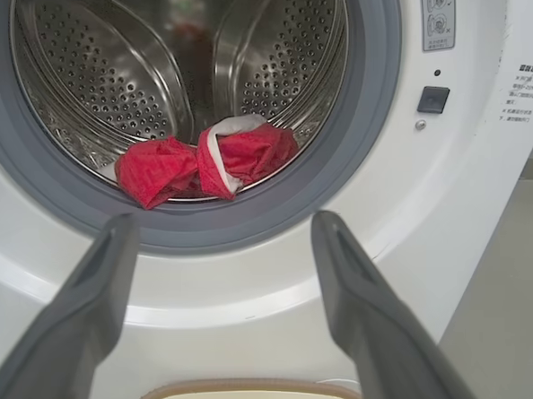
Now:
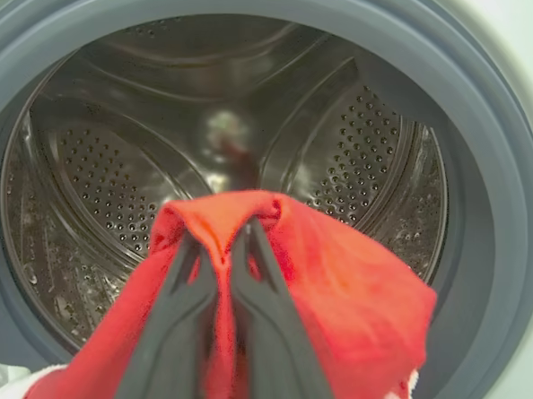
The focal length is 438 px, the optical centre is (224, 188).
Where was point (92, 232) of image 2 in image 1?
[67, 103]
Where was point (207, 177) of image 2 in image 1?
[170, 50]
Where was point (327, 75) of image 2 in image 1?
out of view
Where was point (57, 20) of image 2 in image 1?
out of view
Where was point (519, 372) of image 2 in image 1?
[385, 140]
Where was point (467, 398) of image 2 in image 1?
[352, 160]
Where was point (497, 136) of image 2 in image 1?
out of view
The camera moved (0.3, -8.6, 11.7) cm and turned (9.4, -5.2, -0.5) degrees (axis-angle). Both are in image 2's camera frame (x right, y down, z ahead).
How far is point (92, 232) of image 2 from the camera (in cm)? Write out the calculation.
Match in image 1: (67, 103)
Lens distortion: small
Corrected for the turn = (67, 103) rotated by (-9.4, 5.2, 0.5) degrees = (113, 176)
Disparity in y = 176 - 232 = -56 px
Pixels from centre = 176 - 188 = -12 px
Depth = (focal length * move down - pixels from centre * move ahead) / disparity = (438 * (-8.6) - (-12) * 11.7) / (-56) = (-3766.8 - (-140.4)) / (-56) = -3626.4 / (-56) = 64.8 cm
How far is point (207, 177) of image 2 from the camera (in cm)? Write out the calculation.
Match in image 1: (170, 50)
Lens distortion: small
Corrected for the turn = (170, 50) rotated by (-9.4, 5.2, 0.5) degrees = (212, 126)
Disparity in y = 126 - 177 = -51 px
Pixels from centre = 126 - 188 = -62 px
Depth = (focal length * move down - pixels from centre * move ahead) / disparity = (438 * (-8.6) - (-62) * 11.7) / (-51) = (-3766.8 - (-725.4)) / (-51) = -3041.4 / (-51) = 59.6 cm
